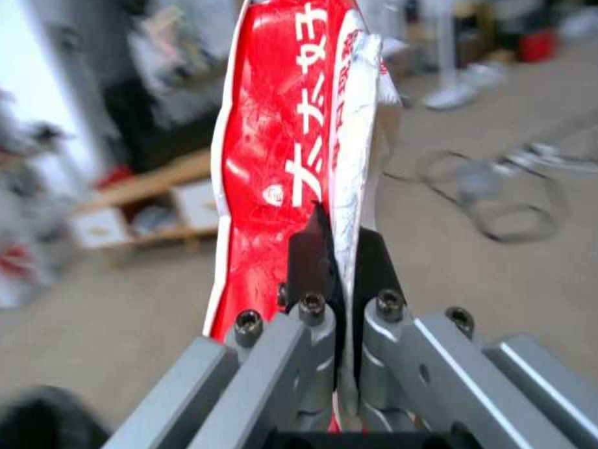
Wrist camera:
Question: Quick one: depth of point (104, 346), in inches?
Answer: Approximately 57.3 inches.

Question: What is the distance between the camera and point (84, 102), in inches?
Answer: Its depth is about 137.8 inches.

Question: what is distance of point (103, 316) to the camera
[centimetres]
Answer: I'd estimate 169.3 centimetres.

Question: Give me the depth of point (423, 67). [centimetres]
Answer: Somewhere near 318.8 centimetres.

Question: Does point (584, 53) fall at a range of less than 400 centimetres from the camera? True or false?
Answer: True.

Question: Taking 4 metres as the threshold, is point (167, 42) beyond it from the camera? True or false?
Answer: False.

